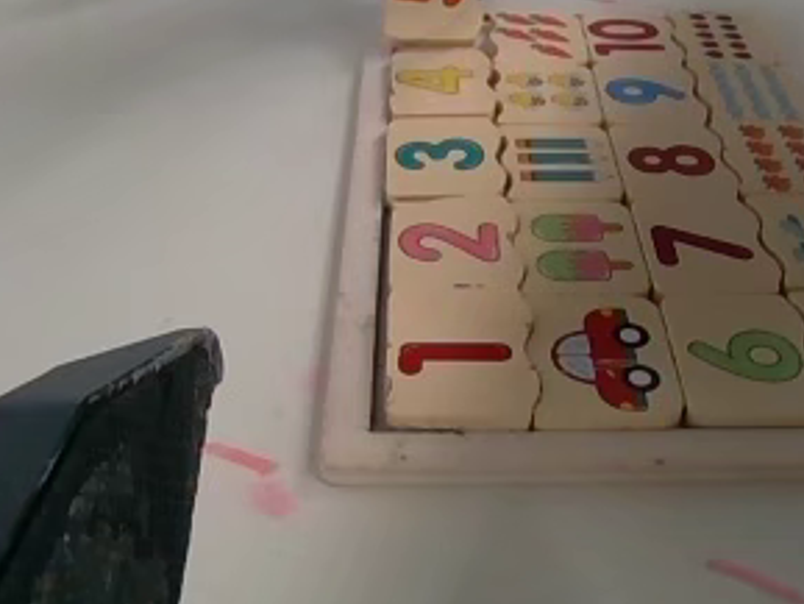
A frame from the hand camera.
The number tile at (460, 371) is roughly 0.03 meters across.
The camera is separated from the number tile at (460, 371) by 0.21 meters.
